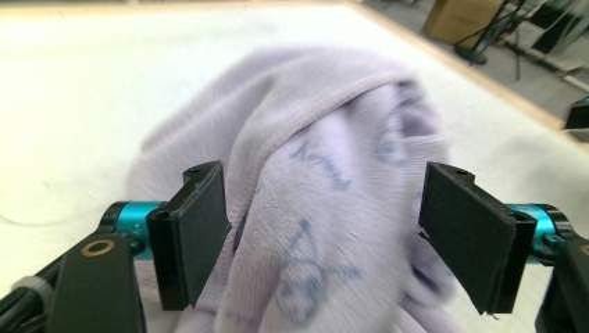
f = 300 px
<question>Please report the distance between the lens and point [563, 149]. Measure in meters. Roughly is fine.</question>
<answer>about 0.33 m</answer>
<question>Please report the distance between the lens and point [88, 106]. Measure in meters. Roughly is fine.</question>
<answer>about 0.21 m</answer>
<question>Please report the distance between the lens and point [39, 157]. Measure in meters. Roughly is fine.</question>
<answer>about 0.17 m</answer>
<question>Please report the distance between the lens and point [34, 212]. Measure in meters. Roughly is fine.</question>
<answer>about 0.15 m</answer>
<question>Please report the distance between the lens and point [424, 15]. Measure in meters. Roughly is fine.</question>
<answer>about 2.88 m</answer>
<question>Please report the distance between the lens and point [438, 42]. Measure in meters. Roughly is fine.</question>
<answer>about 2.46 m</answer>
